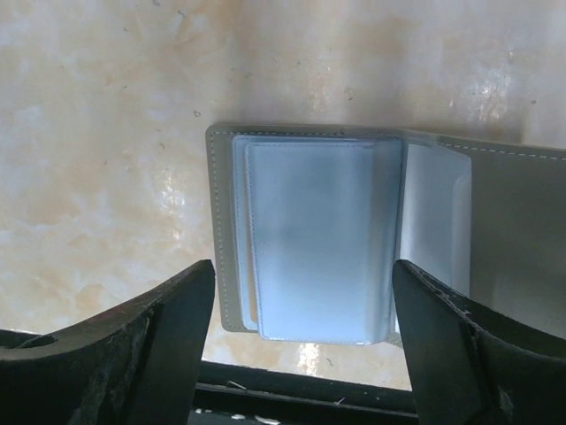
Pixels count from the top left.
Q: Range to the spot at (380,186)?
A: 15.0 cm
Q: Work out how far the spot at (310,59) is from the camera's viewpoint.
A: 15.3 cm
Q: Next, the distance between the spot at (310,59) and the spot at (150,62).
A: 6.8 cm
Q: Tell me the distance between the spot at (81,158) and the spot at (518,50).
A: 19.4 cm
Q: Work out which of the spot at (539,42) and the spot at (81,158) is closer to the camera.
A: The spot at (539,42)
